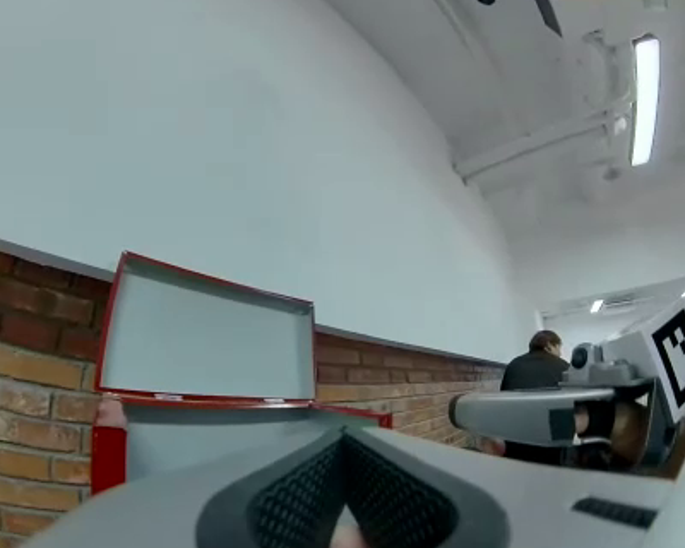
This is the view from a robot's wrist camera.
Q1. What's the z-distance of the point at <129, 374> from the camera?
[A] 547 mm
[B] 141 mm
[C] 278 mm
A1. [C] 278 mm

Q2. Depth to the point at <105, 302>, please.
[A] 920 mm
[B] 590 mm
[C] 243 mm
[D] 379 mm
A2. [D] 379 mm

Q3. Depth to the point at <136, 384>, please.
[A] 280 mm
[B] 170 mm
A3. [A] 280 mm

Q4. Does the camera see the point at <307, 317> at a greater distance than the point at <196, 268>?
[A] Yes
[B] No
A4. [A] Yes

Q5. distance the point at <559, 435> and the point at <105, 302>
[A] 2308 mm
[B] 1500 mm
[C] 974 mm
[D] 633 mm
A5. [D] 633 mm

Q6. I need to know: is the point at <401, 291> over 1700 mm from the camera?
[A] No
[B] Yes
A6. [A] No

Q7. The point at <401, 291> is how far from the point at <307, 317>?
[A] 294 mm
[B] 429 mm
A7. [B] 429 mm

